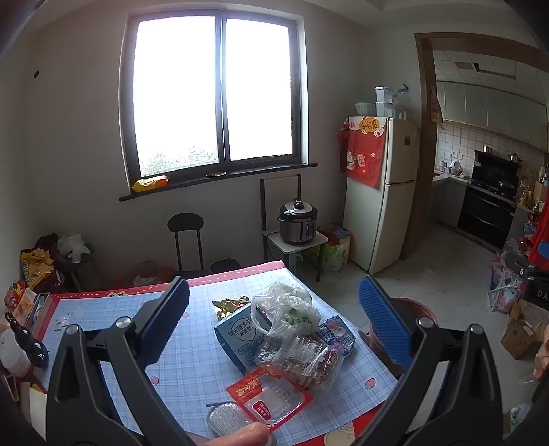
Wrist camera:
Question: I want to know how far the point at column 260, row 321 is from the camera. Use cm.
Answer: 45.7

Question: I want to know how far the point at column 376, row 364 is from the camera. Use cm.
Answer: 37.0

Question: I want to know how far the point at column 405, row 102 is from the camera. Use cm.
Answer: 127.7

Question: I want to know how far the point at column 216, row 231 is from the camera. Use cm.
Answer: 157.8

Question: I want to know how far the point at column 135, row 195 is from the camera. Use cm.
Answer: 116.3

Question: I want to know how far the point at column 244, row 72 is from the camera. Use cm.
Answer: 135.1

